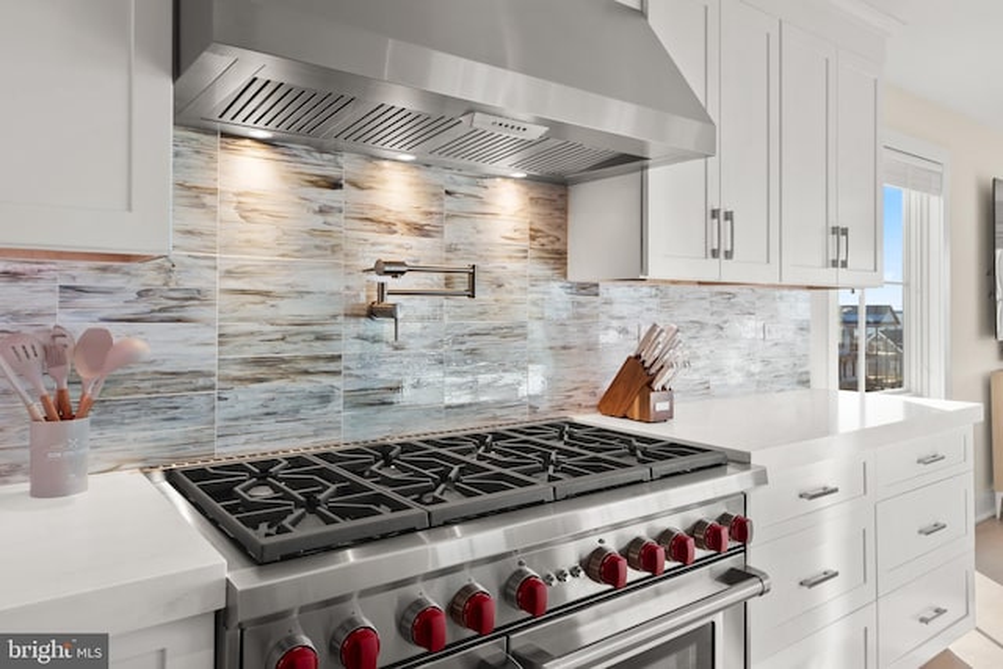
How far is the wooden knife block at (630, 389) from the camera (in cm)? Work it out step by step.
Opposite edges: (597, 403), (673, 403)
Actual size ~ 24.3 cm
Apparent size = 673 - 597 = 76 px
Focal length ~ 690 px
Distance from the camera = focal length * actual size / apparent size = 690 * 24.3 / 76 = 220.6 cm
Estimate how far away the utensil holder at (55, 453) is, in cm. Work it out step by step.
Opposite edges: (60, 420), (60, 497)
Actual size ~ 14.1 cm
Apparent size = 497 - 420 = 77 px
Distance from the camera = focal length * actual size / apparent size = 690 * 14.1 / 77 = 126.4 cm
